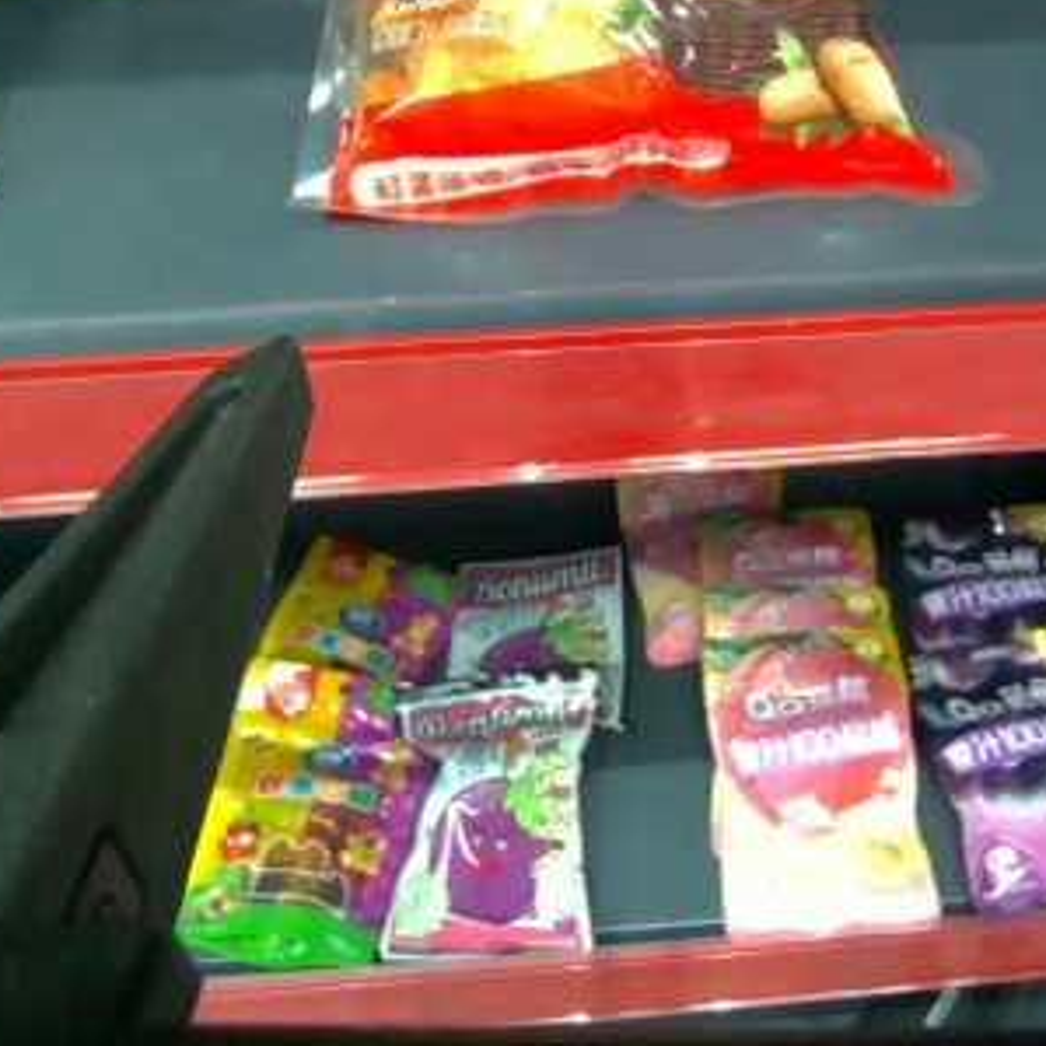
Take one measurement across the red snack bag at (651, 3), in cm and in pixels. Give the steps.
Physical size ≈ 15.1 cm
Endpoints: (334, 3), (862, 3)
Apparent size = 862 - 334 = 528 px
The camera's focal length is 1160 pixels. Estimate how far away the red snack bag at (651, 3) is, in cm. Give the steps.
Distance from the camera = focal length * physical size / apparent size = 1160 * 15.1 / 528 = 33.2 cm
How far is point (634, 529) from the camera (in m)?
0.768
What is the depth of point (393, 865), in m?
0.612
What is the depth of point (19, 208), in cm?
33.2
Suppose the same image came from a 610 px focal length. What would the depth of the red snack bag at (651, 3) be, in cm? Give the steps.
Distance from the camera = focal length * physical size / apparent size = 610 * 15.1 / 528 = 17.4 cm
